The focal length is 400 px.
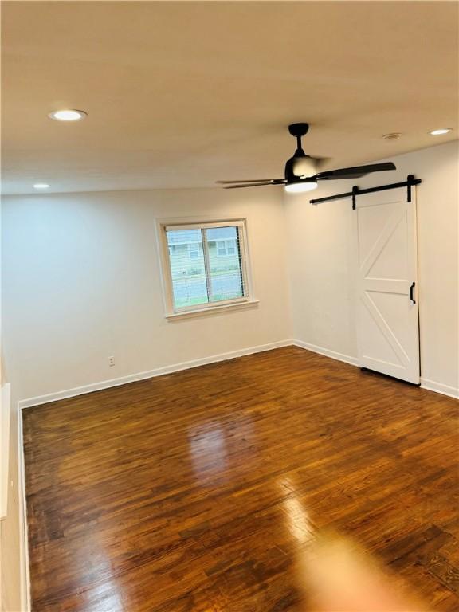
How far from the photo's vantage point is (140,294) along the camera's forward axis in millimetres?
5395

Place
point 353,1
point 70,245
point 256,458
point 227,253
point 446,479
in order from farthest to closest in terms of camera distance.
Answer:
point 227,253
point 70,245
point 256,458
point 446,479
point 353,1

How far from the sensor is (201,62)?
1615mm

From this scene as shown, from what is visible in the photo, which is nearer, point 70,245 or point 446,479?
point 446,479

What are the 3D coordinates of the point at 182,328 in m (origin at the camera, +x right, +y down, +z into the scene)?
(-0.67, 0.32, 5.70)

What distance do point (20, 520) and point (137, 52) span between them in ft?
9.08

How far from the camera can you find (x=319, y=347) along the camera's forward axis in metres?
6.04

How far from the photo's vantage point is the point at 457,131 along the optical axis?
333 centimetres

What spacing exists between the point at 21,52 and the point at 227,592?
2.56 m

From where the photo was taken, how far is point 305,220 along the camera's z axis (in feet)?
19.1

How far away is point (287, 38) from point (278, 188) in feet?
15.6

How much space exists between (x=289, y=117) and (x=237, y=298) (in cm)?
379

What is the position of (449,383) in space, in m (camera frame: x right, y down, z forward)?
(2.28, 0.81, 4.15)

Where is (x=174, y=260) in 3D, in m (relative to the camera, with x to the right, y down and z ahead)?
(-0.78, -0.65, 5.63)

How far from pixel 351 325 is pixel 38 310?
13.1 feet

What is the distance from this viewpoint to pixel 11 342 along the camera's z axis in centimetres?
472

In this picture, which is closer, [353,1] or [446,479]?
[353,1]

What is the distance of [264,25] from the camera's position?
135cm

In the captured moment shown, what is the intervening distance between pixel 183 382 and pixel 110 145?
3237 mm

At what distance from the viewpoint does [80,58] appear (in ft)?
4.92

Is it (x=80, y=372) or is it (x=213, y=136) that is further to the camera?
(x=80, y=372)

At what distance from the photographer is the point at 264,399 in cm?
450

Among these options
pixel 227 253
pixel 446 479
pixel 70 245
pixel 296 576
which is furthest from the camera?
pixel 227 253
